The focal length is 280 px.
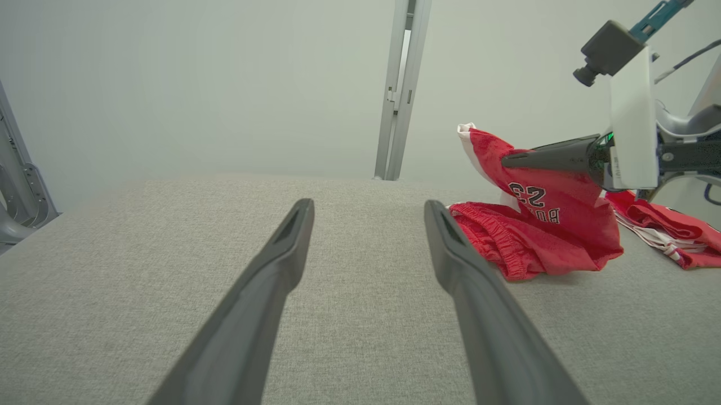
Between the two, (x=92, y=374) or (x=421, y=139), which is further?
(x=421, y=139)

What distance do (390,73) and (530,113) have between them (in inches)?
16.90

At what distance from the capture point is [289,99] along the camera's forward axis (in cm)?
73.3

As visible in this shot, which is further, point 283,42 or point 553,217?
point 283,42

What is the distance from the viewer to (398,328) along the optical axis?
240 millimetres

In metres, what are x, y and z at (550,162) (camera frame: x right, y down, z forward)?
(0.177, -0.027, 0.253)

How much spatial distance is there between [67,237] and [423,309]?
0.415 metres

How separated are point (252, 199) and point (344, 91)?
44.8cm

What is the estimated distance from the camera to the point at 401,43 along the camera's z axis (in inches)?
27.17

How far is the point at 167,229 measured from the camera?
0.327 m

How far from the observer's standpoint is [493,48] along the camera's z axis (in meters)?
0.703

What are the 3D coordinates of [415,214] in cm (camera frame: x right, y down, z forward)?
(8.1, 3.3, 40.3)

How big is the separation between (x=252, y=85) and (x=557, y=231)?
2.359 feet

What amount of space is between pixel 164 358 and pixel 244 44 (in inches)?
27.07

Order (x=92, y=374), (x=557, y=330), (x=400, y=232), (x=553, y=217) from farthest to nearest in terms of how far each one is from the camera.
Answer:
1. (x=400, y=232)
2. (x=553, y=217)
3. (x=557, y=330)
4. (x=92, y=374)

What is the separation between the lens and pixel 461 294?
0.075 metres

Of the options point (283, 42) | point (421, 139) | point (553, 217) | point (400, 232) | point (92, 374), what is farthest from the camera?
point (421, 139)

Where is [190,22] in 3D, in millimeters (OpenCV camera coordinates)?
(-402, -402, 634)

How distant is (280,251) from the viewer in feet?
0.252

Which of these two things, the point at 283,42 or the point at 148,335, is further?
the point at 283,42

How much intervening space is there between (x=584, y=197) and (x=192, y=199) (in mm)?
479

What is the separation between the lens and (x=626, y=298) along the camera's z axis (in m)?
0.294

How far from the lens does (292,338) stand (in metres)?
0.224
